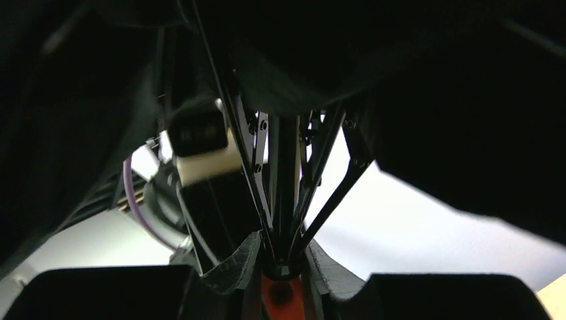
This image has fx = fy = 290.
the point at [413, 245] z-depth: 23.1 in
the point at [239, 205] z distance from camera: 8.1 in
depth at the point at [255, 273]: 3.3 in
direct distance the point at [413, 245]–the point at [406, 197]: 4.2 in
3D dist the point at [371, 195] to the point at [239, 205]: 16.9 in
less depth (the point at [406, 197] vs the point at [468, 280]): the point at [468, 280]
